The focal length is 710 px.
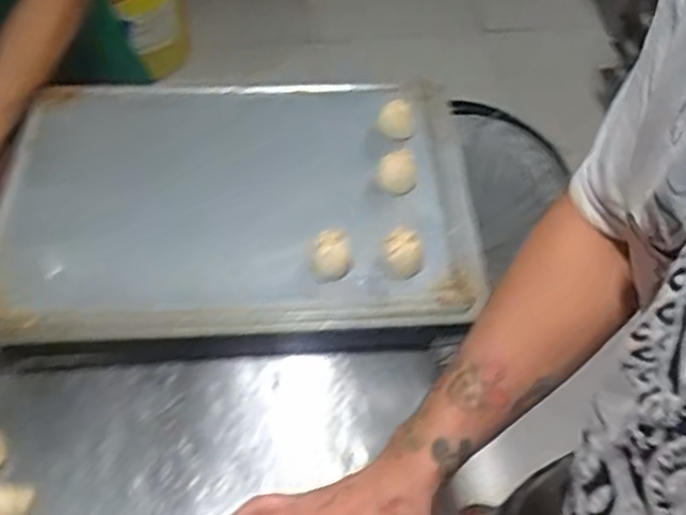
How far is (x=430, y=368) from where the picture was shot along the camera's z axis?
0.687 metres

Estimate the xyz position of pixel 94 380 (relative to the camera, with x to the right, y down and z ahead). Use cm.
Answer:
(-23.2, 11.5, 68.1)

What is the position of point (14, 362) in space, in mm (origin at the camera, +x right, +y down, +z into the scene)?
(-300, 96, 670)

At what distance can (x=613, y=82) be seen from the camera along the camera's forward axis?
1.876 metres

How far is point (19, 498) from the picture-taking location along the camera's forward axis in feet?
1.959

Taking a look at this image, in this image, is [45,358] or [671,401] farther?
[45,358]

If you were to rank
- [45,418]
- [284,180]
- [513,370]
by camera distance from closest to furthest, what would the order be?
1. [513,370]
2. [45,418]
3. [284,180]

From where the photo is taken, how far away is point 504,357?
488mm

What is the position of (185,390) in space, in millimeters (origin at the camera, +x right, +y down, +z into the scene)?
(-147, 124, 675)

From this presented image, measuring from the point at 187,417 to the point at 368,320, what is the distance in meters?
0.189

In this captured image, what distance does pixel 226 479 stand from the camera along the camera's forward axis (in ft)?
2.050

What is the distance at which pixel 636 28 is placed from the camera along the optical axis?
1897mm

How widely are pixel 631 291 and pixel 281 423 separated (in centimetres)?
33.8

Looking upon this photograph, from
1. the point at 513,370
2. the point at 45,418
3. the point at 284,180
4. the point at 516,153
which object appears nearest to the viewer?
the point at 513,370

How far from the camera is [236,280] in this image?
27.04 inches

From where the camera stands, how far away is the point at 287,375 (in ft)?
2.268

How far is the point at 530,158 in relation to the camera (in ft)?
4.344

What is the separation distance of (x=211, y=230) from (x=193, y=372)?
0.476 feet

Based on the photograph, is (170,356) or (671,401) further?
(170,356)

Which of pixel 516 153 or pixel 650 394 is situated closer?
pixel 650 394

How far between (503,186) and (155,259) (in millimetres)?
772

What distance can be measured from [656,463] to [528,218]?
3.489 ft

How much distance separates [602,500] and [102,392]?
1.510 feet
